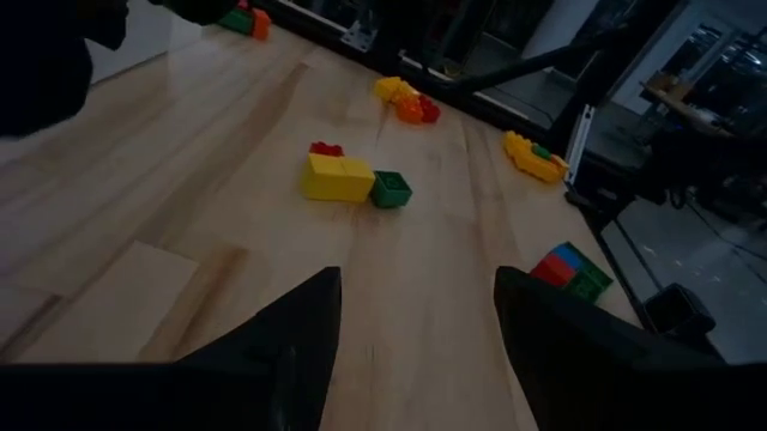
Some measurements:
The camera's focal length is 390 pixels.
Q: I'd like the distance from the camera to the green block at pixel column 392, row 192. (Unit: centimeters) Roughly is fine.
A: roughly 37 centimeters
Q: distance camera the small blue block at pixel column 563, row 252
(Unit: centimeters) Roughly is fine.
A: roughly 41 centimeters
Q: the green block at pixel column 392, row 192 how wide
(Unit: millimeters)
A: roughly 36 millimeters
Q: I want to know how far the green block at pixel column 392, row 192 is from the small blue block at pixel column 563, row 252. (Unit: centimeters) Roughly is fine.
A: roughly 19 centimeters
